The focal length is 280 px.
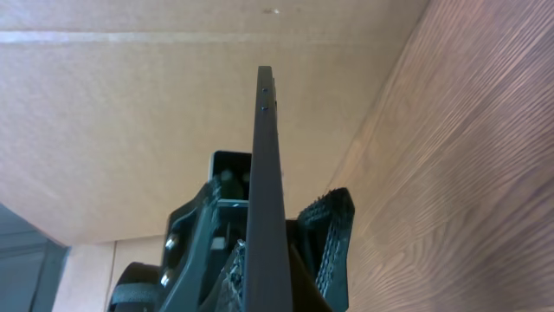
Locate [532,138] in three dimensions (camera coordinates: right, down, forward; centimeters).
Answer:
(26.9, -1.7, 29.1)

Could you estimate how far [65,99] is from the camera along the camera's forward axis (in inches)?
16.96

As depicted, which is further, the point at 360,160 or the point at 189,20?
the point at 360,160

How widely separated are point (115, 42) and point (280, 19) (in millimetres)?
222

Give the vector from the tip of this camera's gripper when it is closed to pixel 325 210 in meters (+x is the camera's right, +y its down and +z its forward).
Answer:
(0.030, -0.002, 0.069)

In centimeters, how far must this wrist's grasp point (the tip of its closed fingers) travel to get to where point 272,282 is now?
3.3

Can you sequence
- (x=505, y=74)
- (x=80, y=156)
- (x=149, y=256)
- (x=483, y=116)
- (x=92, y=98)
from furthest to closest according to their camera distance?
1. (x=149, y=256)
2. (x=80, y=156)
3. (x=92, y=98)
4. (x=483, y=116)
5. (x=505, y=74)

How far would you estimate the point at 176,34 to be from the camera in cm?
37.3

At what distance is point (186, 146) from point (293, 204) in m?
0.417

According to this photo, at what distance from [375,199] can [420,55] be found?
0.968ft

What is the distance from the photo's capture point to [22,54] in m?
0.364

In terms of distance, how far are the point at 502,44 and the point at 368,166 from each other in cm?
33.2

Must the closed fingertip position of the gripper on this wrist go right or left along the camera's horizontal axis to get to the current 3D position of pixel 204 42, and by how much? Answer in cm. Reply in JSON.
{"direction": "left", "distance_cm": 9.7}

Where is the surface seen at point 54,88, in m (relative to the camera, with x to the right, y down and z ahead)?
(-0.327, -0.097, 0.414)

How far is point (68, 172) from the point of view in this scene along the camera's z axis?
0.577 m

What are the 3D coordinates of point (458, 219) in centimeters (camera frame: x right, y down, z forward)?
(25.8, 9.2, 39.2)

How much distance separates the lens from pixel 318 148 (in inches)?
25.53

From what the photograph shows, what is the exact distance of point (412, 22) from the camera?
425 millimetres

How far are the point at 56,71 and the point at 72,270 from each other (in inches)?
35.99

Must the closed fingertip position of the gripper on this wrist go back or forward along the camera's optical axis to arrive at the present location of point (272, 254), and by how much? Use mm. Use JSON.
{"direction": "back", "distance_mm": 27}

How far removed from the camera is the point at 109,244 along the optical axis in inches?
39.99

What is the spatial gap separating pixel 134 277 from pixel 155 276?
0.016 m

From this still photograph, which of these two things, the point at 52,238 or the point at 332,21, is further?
the point at 52,238

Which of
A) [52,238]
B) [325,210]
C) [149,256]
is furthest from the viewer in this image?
[149,256]

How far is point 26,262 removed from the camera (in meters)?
2.916

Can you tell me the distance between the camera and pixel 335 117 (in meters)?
0.570

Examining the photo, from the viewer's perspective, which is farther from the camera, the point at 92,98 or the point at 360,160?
the point at 360,160
